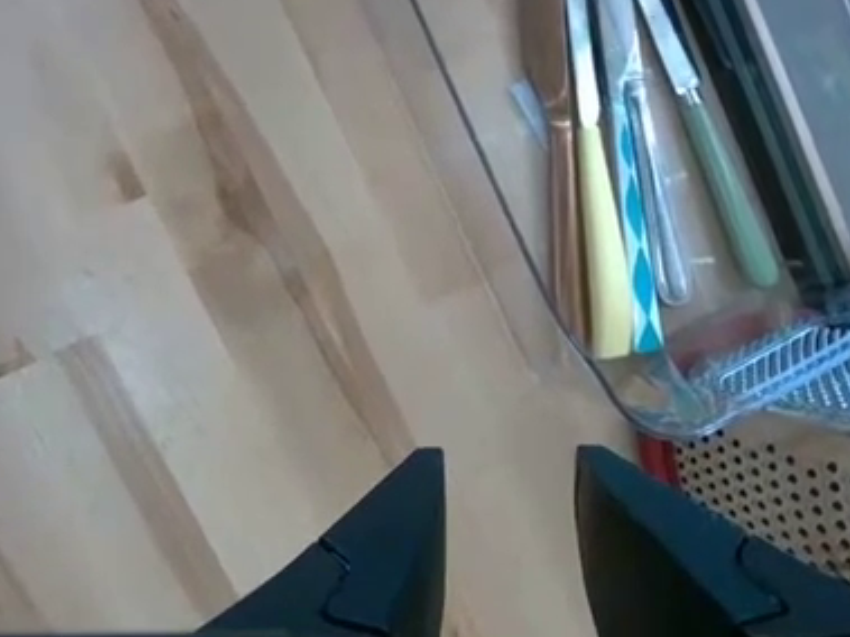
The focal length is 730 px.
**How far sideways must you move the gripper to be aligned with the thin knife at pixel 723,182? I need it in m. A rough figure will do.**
Right by 0.12 meters

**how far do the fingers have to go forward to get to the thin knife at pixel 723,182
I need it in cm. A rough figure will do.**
Roughly 28 centimeters

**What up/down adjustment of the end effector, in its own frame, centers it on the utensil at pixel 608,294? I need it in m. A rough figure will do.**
Down by 0.03 meters

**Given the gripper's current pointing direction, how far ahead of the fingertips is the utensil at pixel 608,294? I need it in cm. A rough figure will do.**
Roughly 23 centimeters

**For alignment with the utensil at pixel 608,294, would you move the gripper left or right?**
Right

